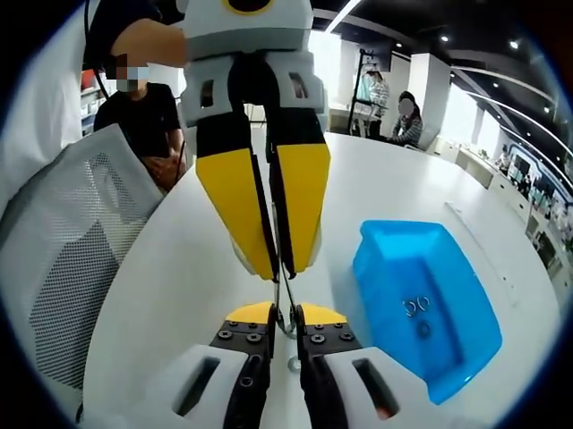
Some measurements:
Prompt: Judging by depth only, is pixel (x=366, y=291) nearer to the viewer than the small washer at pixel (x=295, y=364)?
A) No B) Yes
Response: A

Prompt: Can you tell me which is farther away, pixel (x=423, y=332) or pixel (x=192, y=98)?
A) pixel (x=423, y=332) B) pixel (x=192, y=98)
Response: A

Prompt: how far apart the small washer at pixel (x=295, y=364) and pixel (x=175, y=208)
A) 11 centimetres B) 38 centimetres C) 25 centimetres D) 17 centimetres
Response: C

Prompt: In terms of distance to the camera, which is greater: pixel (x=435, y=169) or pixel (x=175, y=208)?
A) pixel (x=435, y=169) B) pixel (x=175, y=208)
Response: A

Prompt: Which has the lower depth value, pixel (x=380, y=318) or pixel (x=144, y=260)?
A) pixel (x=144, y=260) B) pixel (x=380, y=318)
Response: B

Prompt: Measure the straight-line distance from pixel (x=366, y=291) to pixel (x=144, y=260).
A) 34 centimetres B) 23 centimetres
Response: B

